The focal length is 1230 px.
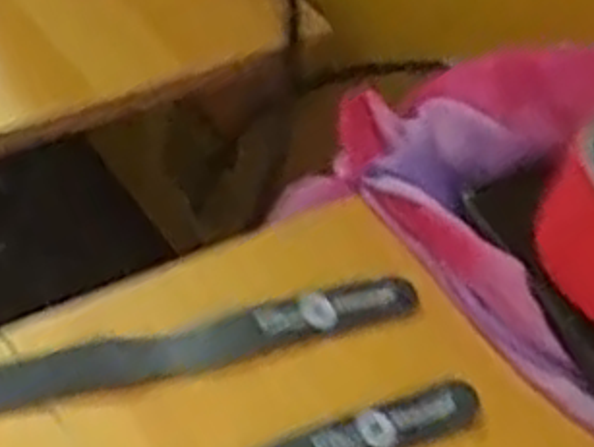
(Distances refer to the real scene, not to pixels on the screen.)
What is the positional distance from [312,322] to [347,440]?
0.184 feet

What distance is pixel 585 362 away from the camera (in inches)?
18.01

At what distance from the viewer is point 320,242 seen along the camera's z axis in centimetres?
48.4

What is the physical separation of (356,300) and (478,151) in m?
0.091

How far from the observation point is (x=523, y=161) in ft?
1.687

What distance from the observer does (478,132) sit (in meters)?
0.519

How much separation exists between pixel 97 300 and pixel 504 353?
154mm

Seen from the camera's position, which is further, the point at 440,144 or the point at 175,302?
the point at 440,144

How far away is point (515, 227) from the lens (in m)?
0.509

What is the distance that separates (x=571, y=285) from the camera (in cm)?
46.2

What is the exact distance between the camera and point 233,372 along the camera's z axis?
1.445 ft

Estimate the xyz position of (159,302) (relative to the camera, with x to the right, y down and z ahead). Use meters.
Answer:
(-0.052, 0.030, 0.460)

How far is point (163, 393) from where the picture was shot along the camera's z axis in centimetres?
42.6

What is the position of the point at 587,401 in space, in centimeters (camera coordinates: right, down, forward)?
(10.6, 6.5, 45.3)

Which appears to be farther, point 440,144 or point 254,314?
point 440,144

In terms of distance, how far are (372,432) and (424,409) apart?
0.93 inches

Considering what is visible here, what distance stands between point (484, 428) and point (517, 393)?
0.081 feet

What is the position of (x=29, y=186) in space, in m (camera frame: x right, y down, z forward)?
(-0.201, -0.028, 0.913)

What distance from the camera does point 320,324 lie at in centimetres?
45.9

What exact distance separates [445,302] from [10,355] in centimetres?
16.7
